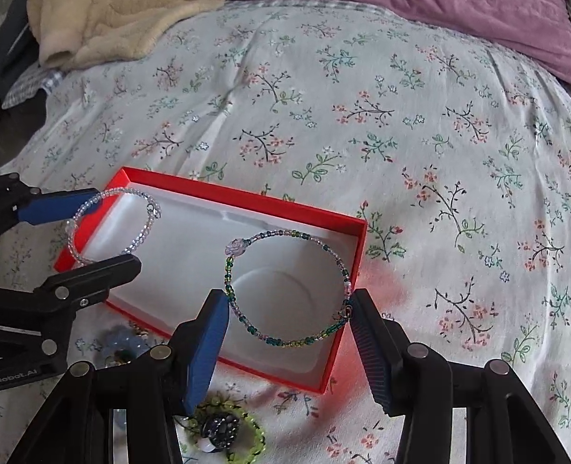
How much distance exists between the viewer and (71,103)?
419 mm

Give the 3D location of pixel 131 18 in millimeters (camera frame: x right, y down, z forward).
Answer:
(-339, -458, 427)

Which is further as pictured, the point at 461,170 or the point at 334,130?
the point at 334,130

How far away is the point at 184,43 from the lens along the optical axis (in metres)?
0.347

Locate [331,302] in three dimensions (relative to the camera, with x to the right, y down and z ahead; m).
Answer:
(0.021, 0.032, 0.127)

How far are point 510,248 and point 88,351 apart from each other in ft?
1.121

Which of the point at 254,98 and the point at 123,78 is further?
the point at 123,78

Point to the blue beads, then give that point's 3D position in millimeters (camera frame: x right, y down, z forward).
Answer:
(121, 340), at (-120, 80, 175)

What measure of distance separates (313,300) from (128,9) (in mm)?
694

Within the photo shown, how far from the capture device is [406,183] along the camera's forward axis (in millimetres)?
219

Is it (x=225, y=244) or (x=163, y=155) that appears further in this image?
(x=163, y=155)

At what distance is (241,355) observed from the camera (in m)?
0.130

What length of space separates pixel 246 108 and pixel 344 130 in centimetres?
10.8

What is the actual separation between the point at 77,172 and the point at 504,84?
1.714 feet

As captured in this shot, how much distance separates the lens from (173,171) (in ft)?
0.818

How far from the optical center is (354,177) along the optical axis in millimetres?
227

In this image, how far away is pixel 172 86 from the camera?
33.4 cm

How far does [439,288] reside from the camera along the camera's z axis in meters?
0.174
